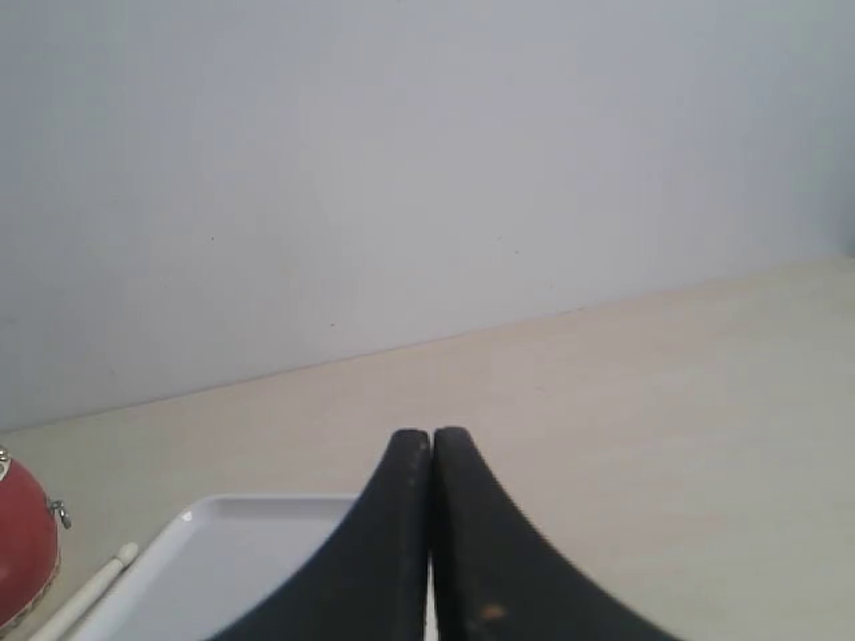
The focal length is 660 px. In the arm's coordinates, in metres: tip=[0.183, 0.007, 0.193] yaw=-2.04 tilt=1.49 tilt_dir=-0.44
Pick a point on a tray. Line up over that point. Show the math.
Tray: at (229, 561)
Going straight down, the gripper lands: below the picture
Error right in the picture ≈ -0.186 m
Error up in the picture ≈ 0.231 m
Picture right, in the arm's axes = (cos(yaw), sin(yaw)) = (cos(-2.04), sin(-2.04)) = (-0.452, -0.892)
Picture up, in the arm's axes = (-sin(yaw), cos(yaw)) = (0.892, -0.452)
Move = error right × picture right + error up × picture up = -0.186 × (-0.452, -0.892) + 0.231 × (0.892, -0.452) = (0.290, 0.061) m
Goal = tip + move = (0.183, 0.007) + (0.290, 0.061) = (0.473, 0.068) m
Length of the move = √(0.290² + 0.061²) = 0.296 m
Lined up before moving (within 0.02 m)? 0.296 ≥ 0.02, so no
